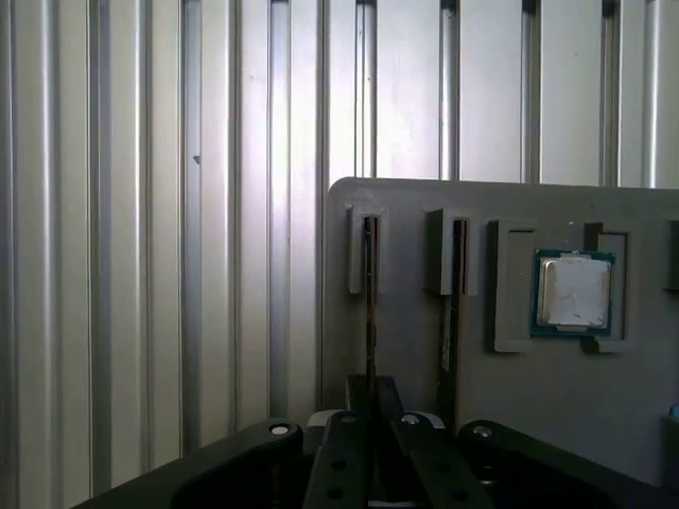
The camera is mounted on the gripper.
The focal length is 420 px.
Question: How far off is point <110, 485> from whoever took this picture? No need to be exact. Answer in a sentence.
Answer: Point <110, 485> has a depth from the camera of 19 cm.

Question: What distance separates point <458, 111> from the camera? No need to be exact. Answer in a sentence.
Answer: Point <458, 111> lies at roughly 19 cm from the camera.

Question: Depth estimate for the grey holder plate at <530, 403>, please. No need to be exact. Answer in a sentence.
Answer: From where the picture was taken, the grey holder plate at <530, 403> is about 19 cm away.

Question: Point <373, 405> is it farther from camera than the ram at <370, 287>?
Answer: nope

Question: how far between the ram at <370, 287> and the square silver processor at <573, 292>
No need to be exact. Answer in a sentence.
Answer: Taking depth into account, the ram at <370, 287> and the square silver processor at <573, 292> are 9 cm apart.

